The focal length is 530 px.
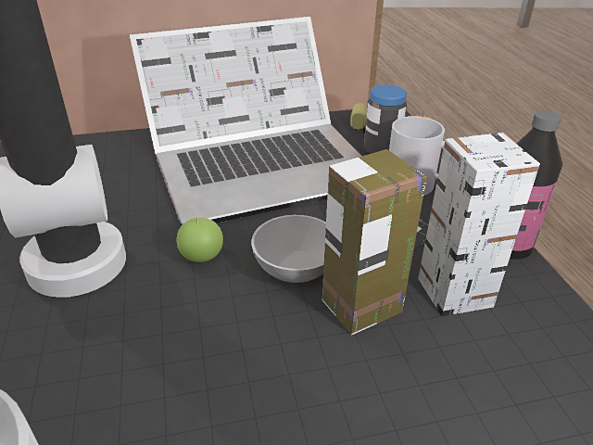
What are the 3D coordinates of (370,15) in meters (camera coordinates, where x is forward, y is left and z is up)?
(1.215, -0.168, 0.473)

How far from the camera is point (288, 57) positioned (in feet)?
3.23

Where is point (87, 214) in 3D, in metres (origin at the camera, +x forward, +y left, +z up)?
(0.607, 0.238, 0.009)

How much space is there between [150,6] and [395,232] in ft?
2.71

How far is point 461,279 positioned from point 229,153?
1.549 feet

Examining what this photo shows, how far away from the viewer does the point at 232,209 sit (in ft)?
2.56

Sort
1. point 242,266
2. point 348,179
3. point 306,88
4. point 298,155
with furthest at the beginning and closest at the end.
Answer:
point 306,88 → point 298,155 → point 242,266 → point 348,179

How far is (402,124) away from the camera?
837 millimetres

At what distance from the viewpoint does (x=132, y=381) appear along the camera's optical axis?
21.66 inches

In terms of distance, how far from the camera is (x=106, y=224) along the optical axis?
708 millimetres

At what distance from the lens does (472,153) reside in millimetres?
536

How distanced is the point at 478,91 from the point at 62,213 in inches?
100.86

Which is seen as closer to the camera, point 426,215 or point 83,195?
point 83,195

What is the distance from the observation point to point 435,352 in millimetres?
584

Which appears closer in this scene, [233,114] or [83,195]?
[83,195]

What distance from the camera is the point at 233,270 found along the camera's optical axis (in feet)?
2.27

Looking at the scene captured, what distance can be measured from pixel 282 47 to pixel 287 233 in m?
0.42
